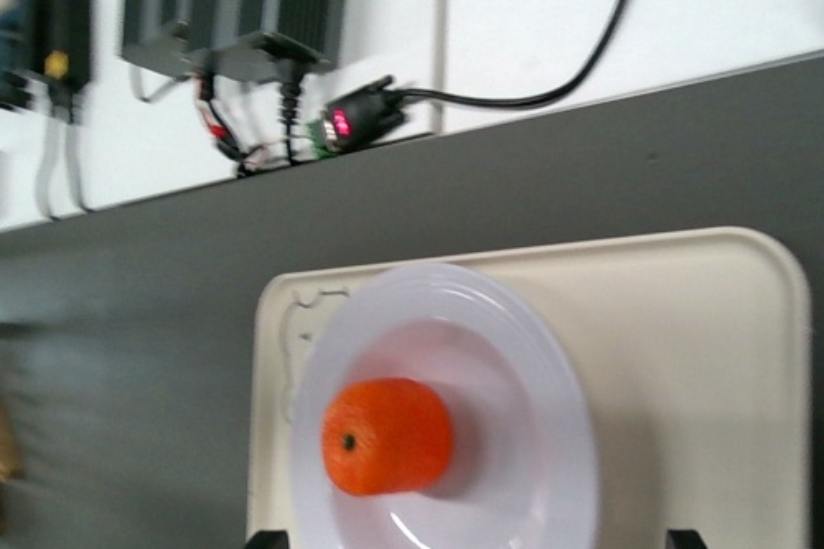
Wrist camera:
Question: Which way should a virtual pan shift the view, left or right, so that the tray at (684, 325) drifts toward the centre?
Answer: right

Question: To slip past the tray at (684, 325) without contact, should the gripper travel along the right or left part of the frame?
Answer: left

